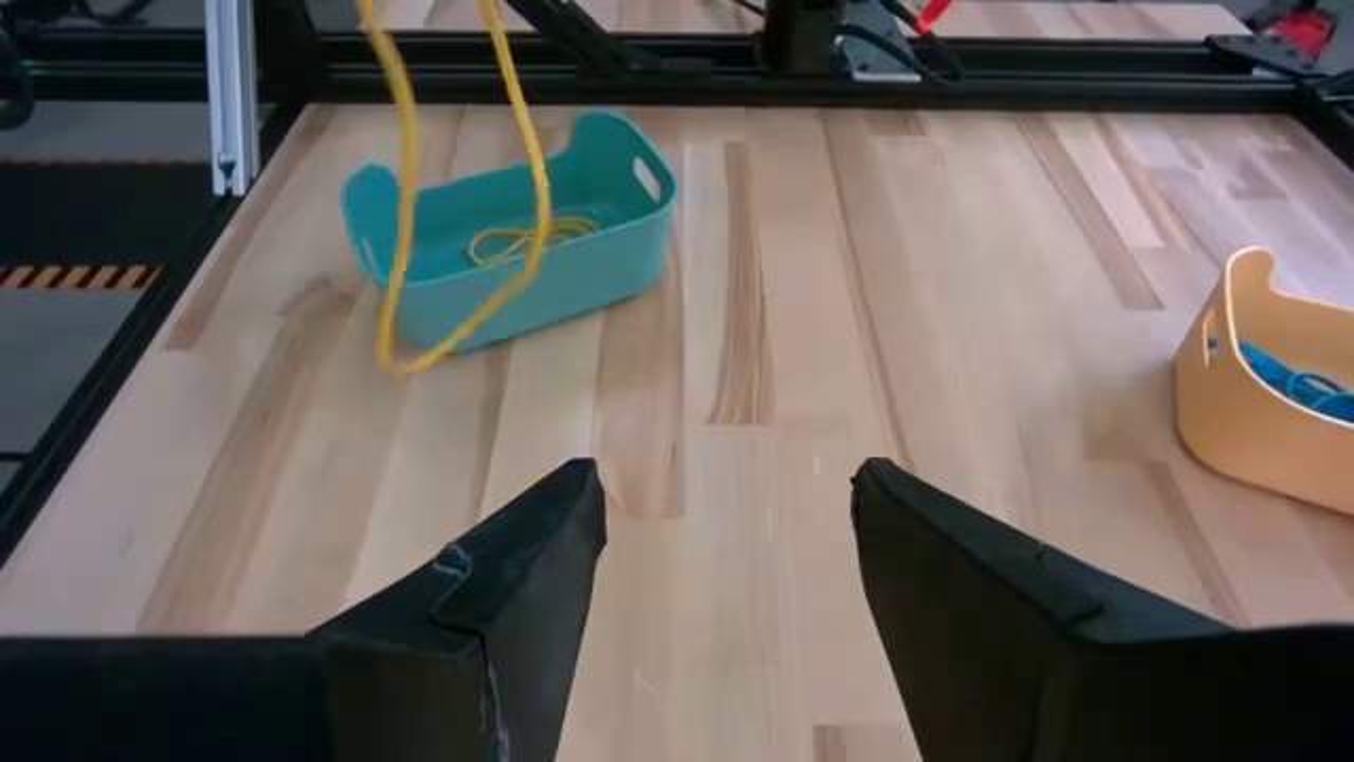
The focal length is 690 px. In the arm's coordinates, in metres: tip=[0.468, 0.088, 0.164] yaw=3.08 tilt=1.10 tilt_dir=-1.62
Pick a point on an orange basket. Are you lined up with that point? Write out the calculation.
Orange basket: pixel (1266, 441)
Where the gripper would land if it went straight down: (712, 760)
Gap right in the image ≈ 0.228 m
Gap up in the image ≈ 0.108 m
Image right, in the arm's axes = (cos(yaw), sin(yaw)) = (cos(3.08), sin(3.08)) = (-0.998, 0.062)
Image up, in the arm's axes = (-sin(yaw), cos(yaw)) = (-0.062, -0.998)
Move = gap right × image right + gap up × image up = 0.228 × (-0.998, 0.062) + 0.108 × (-0.062, -0.998) = (-0.234, -0.094) m
New position = tip + move = (0.468, 0.088) + (-0.234, -0.094) = (0.234, -0.006) m
Distance to move = √((-0.234)² + (-0.094)²) = 0.252 m
Lined up (within 0.02 m)? 0.252 ≥ 0.02, so no
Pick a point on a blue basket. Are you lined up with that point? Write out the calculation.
Blue basket: pixel (614, 187)
Where the gripper would land if it went straight down: (712, 760)
Gap right in the image ≈ -0.049 m
Gap up in the image ≈ 0.289 m
Image right, in the arm's axes = (cos(yaw), sin(yaw)) = (cos(3.08), sin(3.08)) = (-0.998, 0.062)
Image up, in the arm's axes = (-sin(yaw), cos(yaw)) = (-0.062, -0.998)
Move = gap right × image right + gap up × image up = -0.049 × (-0.998, 0.062) + 0.289 × (-0.062, -0.998) = (0.031, -0.291) m
New position = tip + move = (0.468, 0.088) + (0.031, -0.291) = (0.499, -0.203) m
Distance to move = √(0.031² + (-0.291)²) = 0.293 m
Lined up (within 0.02 m)? 0.293 ≥ 0.02, so no
